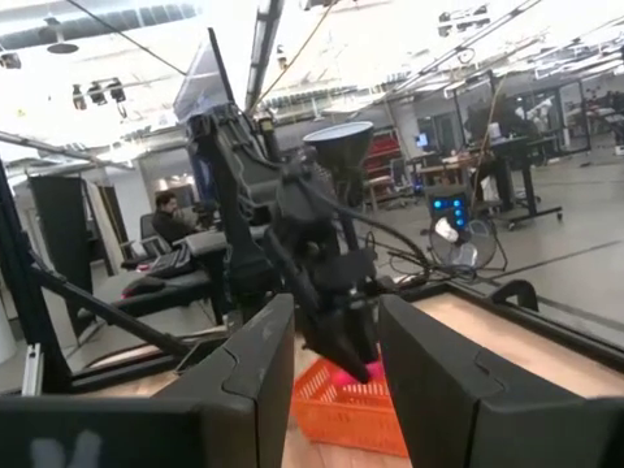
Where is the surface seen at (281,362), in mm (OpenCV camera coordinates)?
(-6, 24, 79)

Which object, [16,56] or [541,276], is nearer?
[541,276]

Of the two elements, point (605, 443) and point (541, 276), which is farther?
point (541, 276)

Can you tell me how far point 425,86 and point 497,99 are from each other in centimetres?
78.8

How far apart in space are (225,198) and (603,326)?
2.32 m

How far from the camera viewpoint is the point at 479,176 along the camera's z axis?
4607mm

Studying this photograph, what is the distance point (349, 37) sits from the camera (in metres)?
4.75

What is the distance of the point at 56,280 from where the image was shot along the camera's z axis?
2.236 feet

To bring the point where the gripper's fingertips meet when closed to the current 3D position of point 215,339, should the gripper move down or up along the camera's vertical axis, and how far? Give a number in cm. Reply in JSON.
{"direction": "down", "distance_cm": 15.8}

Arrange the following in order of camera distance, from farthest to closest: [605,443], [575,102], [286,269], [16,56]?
[575,102], [16,56], [286,269], [605,443]

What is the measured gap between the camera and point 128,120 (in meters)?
4.50

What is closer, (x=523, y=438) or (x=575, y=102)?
(x=523, y=438)

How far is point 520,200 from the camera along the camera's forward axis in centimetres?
457.9

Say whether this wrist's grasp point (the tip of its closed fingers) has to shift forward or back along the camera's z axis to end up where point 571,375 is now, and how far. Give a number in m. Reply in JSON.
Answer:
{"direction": "forward", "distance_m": 0.358}

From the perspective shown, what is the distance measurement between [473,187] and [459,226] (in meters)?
1.08

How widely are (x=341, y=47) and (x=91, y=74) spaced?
2.71 m

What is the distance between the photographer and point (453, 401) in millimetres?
67

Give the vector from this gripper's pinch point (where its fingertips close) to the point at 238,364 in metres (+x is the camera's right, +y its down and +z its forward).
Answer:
(-0.018, 0.002, -0.041)

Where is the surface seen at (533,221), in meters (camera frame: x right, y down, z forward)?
(2.317, -0.129, 4.491)

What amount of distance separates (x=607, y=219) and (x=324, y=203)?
14.739 ft

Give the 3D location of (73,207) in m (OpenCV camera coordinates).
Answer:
(-2.039, -0.227, 3.509)

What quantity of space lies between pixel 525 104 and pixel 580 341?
4.92m

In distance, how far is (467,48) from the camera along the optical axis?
192.27 inches

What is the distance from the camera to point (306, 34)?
4.68 metres

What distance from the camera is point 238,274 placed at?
719mm

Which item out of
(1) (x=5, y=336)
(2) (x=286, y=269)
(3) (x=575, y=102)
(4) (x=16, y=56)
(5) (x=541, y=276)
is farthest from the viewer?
(3) (x=575, y=102)

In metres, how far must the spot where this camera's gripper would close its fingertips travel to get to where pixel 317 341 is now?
0.36
